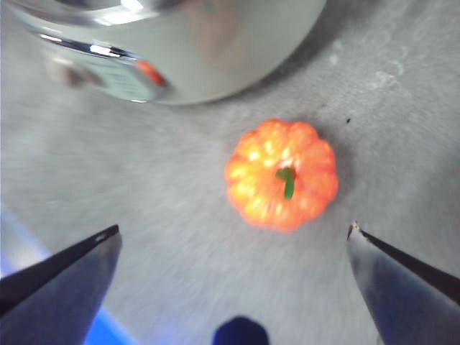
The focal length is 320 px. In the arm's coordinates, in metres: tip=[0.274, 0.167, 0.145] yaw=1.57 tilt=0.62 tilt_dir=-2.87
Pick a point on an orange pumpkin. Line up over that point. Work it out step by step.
Orange pumpkin: pixel (282, 177)
Spot straight below the gripper: (264, 239)
Offset right in the image ≈ 0.017 m
Offset up in the image ≈ 0.040 m
Image right, in the arm's axes = (cos(yaw), sin(yaw)) = (cos(1.57), sin(1.57)) = (0.001, 1.000)
Image up, in the arm's axes = (-sin(yaw), cos(yaw)) = (-1.000, 0.001)
Move = offset right × image right + offset up × image up = 0.017 × (0.001, 1.000) + 0.040 × (-1.000, 0.001) = (-0.040, 0.017) m
Target = tip + move = (0.274, 0.167) + (-0.040, 0.017) = (0.234, 0.184) m
Distance to move = √((-0.040)² + 0.017²) = 0.043 m
Lined up already (within 0.02 m)? 0.043 ≥ 0.02, so no
